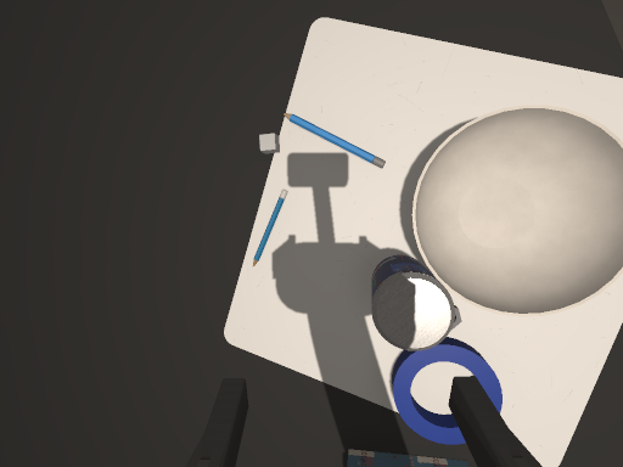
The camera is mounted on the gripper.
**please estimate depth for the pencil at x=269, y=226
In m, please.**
about 0.392 m

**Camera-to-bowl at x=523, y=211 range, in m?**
about 0.339 m

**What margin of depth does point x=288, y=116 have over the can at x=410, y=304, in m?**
about 0.125 m

